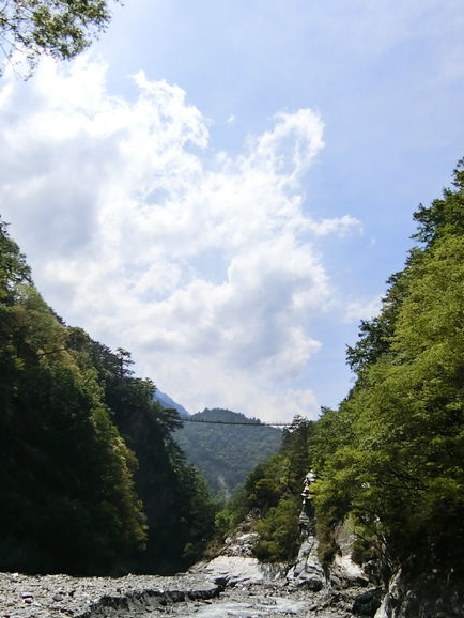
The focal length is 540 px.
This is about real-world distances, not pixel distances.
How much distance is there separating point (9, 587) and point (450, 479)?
17.9 metres

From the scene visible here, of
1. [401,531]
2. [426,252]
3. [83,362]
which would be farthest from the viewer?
[83,362]

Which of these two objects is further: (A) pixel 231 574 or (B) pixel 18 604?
(A) pixel 231 574

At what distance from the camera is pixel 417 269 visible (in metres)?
27.9

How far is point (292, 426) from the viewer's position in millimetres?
76138

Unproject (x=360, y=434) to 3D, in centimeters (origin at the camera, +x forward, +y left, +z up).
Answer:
(1743, -429, -424)

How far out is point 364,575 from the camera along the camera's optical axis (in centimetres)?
2818

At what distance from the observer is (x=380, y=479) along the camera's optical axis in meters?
15.2

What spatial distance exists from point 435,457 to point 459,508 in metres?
1.76

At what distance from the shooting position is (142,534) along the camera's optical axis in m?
60.5

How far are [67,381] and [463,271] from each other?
4749cm

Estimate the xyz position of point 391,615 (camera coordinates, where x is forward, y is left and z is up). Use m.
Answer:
(15.60, -4.99, -9.59)

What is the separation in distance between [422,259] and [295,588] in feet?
86.6

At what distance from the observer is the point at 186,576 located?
51.3 meters

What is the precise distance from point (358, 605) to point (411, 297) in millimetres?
14297

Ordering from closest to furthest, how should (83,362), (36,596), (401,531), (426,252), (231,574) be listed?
1. (401,531)
2. (36,596)
3. (426,252)
4. (231,574)
5. (83,362)

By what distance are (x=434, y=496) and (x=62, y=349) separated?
59614 millimetres

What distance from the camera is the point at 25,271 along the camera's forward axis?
69.9 metres

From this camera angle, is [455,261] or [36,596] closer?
[36,596]

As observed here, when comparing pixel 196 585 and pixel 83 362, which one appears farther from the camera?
pixel 83 362

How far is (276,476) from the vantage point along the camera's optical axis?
7699 cm

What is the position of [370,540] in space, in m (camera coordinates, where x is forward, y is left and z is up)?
(24.34, -6.62, -11.11)

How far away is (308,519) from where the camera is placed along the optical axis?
162ft
